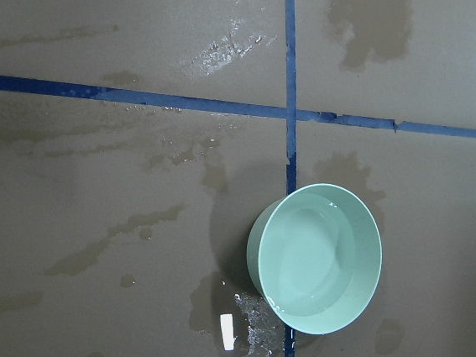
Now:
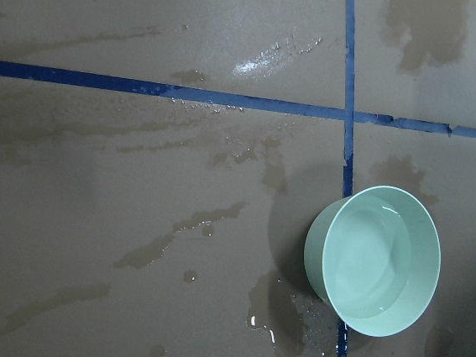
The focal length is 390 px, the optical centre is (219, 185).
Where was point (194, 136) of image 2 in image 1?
[128, 139]
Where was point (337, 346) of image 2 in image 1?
[284, 344]
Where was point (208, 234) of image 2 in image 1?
[146, 238]
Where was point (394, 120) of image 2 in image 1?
[337, 117]
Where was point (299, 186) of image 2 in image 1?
[240, 186]
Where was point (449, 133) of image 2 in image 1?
[395, 128]
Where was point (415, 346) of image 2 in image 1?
[364, 341]
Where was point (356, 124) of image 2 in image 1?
[298, 122]
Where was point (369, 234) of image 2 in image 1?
[314, 232]
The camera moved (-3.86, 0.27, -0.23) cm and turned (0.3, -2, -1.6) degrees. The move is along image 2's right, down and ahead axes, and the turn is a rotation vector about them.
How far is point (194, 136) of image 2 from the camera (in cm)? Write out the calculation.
Match in image 1: (128, 139)
Lens distortion: small
Without the rotation = (128, 139) rotated by (-0.3, 2, 1.6) degrees = (144, 139)
Disparity in x = 144 - 194 = -50 px
Pixels from centre = 144 - 219 = -75 px
Depth = (focal length * move right - pixels from centre * move ahead) / disparity = (390 * (-3.86) - (-75) * (-0.23)) / (-50) = (-1505.4 - 17.25) / (-50) = -1522.65 / (-50) = 30.5 cm
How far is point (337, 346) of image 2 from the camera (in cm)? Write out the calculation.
Match in image 1: (284, 344)
Lens distortion: small
Without the rotation = (284, 344) rotated by (-0.3, 2, 1.6) degrees = (294, 349)
Disparity in x = 294 - 337 = -43 px
Pixels from centre = 294 - 219 = 75 px
Depth = (focal length * move right - pixels from centre * move ahead) / disparity = (390 * (-3.86) - 75 * (-0.23)) / (-43) = (-1505.4 - (-17.25)) / (-43) = -1488.15 / (-43) = 34.6 cm
